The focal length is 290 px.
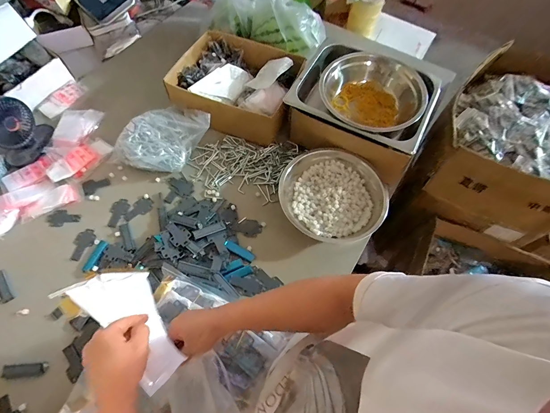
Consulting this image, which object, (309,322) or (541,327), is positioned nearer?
(541,327)

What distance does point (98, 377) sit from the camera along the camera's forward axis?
0.332 meters

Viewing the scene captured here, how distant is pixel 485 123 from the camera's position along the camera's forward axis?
2.305 feet

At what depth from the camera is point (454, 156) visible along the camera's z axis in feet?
2.135

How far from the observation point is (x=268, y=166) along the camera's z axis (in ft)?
2.520

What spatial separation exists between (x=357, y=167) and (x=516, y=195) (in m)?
0.346

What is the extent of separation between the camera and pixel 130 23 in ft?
3.357

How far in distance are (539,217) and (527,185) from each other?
0.120 m

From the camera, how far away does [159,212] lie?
71.3 cm

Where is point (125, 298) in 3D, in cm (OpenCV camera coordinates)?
(-22.3, 13.6, 42.7)

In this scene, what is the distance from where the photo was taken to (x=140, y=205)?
2.366 ft

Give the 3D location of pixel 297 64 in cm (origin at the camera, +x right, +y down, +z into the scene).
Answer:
(6.5, -40.3, 81.4)

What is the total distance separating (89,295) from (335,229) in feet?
1.628

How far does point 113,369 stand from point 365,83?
799 millimetres

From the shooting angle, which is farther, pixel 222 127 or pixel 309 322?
pixel 222 127

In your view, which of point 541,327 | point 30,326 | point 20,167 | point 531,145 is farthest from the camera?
point 20,167

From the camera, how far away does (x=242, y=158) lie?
780 millimetres

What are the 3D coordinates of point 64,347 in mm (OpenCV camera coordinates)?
(-423, 283, 578)

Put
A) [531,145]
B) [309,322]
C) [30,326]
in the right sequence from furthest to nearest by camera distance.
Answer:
[531,145] > [30,326] > [309,322]

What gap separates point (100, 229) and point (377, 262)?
1.047m

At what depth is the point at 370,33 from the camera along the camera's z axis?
3.825ft

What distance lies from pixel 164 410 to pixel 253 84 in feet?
2.583

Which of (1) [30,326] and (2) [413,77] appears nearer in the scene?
(1) [30,326]
